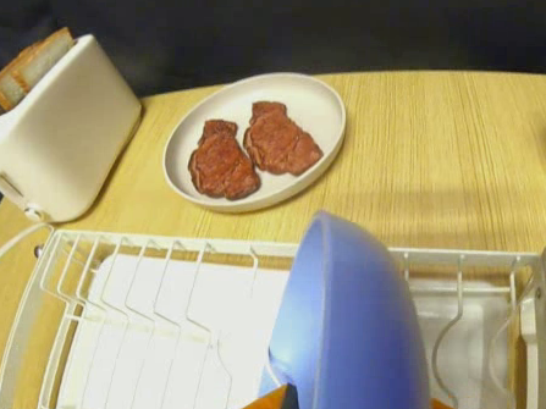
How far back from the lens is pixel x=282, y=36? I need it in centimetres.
The camera is 54.0 cm from pixel x=282, y=36.

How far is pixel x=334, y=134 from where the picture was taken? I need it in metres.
About 0.389 m.

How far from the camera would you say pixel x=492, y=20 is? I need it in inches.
Depth: 16.1 in.

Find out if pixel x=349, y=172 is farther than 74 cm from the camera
no

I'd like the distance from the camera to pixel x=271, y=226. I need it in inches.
Estimated at 14.0 in.

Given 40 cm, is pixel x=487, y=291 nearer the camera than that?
yes

